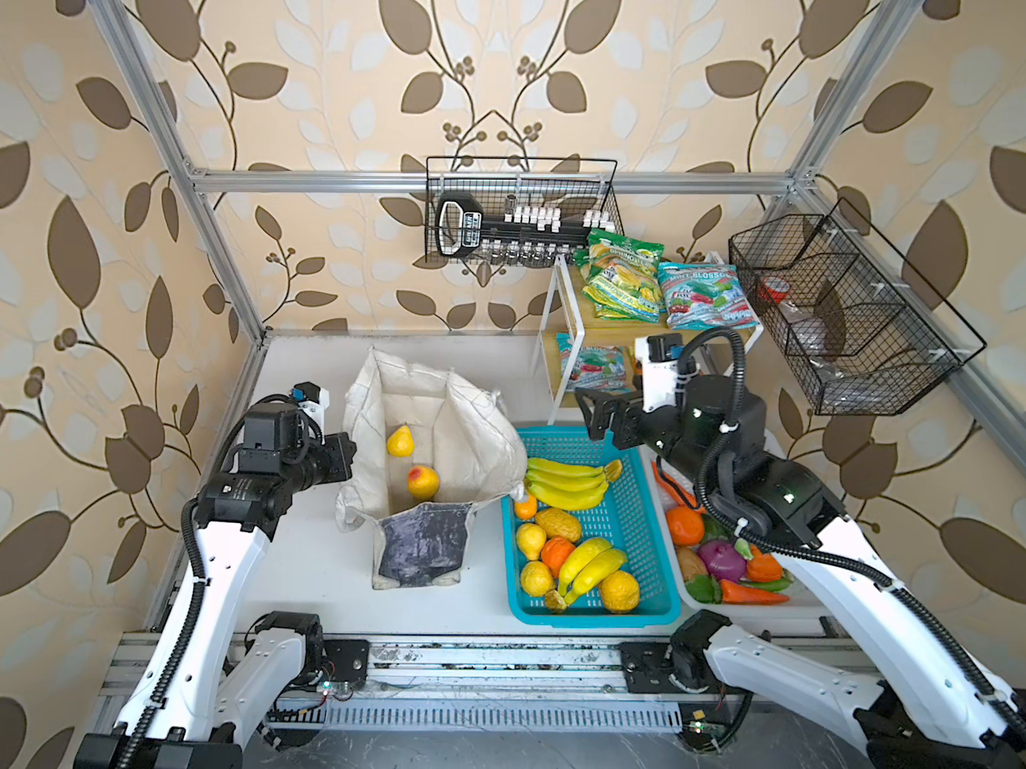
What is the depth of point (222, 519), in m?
0.492
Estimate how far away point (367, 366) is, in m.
0.793
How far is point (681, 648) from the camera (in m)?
0.665
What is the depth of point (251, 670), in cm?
55.4
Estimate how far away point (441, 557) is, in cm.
75.3
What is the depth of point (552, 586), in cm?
80.5
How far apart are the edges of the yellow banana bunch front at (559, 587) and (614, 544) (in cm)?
14.1
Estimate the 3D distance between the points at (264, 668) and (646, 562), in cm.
60.4
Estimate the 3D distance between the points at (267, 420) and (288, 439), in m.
0.041
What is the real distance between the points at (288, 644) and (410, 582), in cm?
26.1
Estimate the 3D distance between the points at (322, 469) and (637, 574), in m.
0.571
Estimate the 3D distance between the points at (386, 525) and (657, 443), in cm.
36.8
